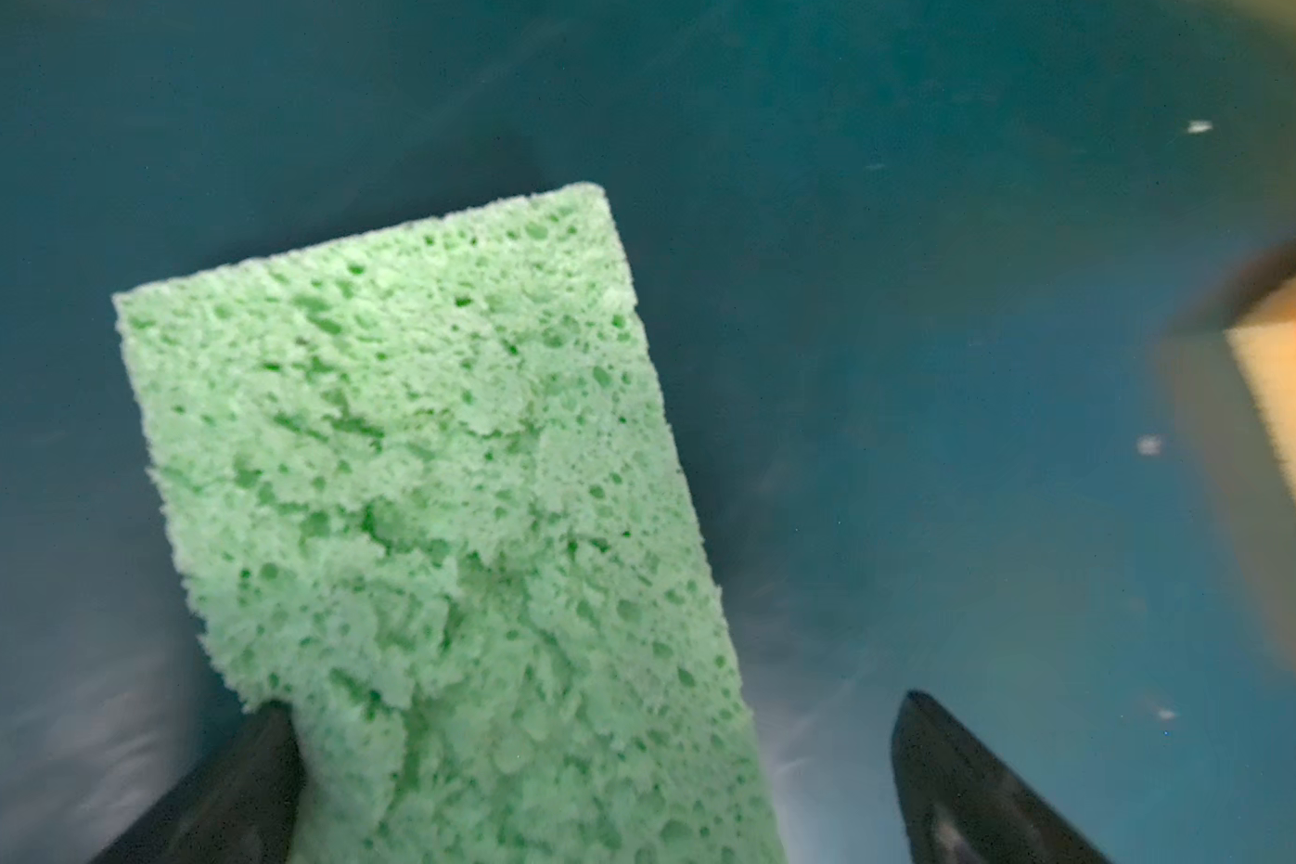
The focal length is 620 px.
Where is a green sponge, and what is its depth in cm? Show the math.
Location: (434, 503)
Opposite edges: (203, 640), (696, 515)
Span in the image = sqrt((696 - 203)^2 + (640 - 515)^2) = 509 px
True span: about 7.1 cm
Depth = focal length * true span / span in the image = 620 * 7.1 / 509 = 8.6 cm
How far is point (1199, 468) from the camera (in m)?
0.167
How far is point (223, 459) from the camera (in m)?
0.086
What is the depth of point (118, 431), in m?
0.097
